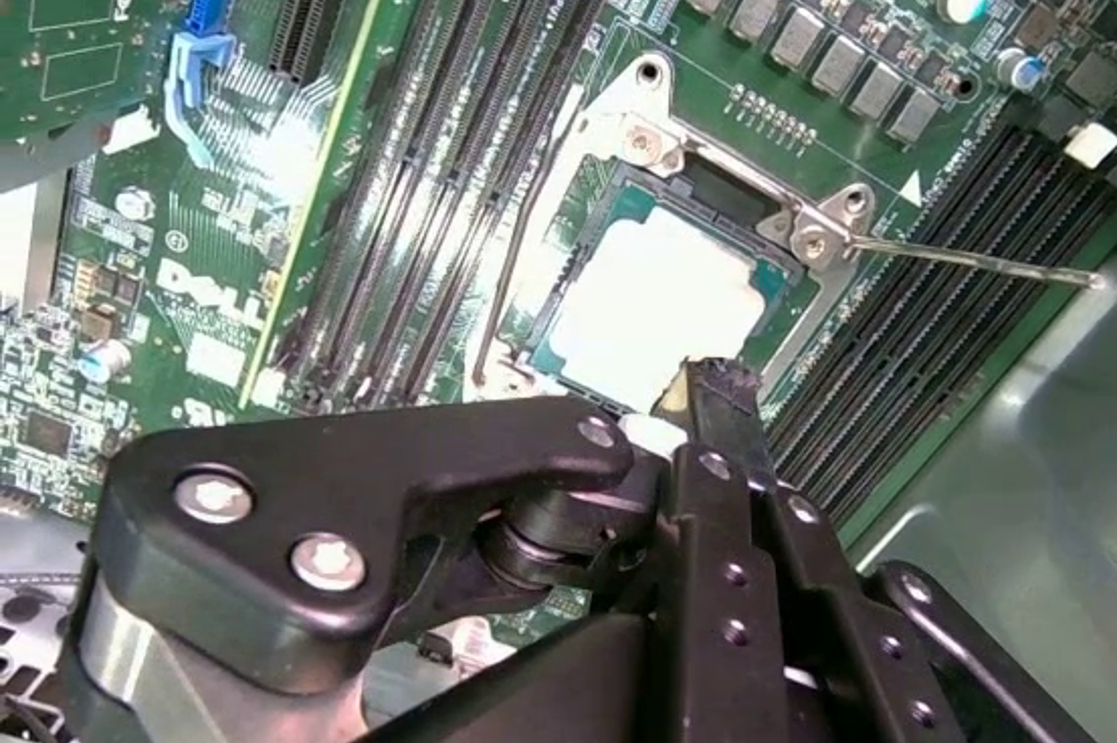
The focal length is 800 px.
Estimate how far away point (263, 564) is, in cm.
6.7
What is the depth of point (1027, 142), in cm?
18.0
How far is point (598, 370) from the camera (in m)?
0.203
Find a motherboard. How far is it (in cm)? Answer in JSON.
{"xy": [378, 194], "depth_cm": 18.3}
